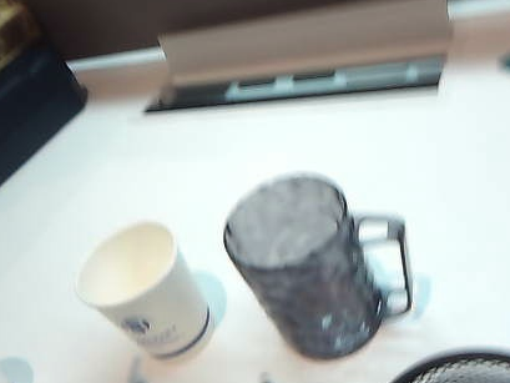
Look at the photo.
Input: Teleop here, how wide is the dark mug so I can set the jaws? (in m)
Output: I'd estimate 0.088 metres.
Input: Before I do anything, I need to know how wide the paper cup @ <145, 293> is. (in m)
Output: Looks like 0.058 metres.
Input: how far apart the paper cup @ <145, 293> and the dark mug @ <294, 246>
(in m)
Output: 0.109 metres or so.
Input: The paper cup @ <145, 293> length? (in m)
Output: 0.095 metres or so.
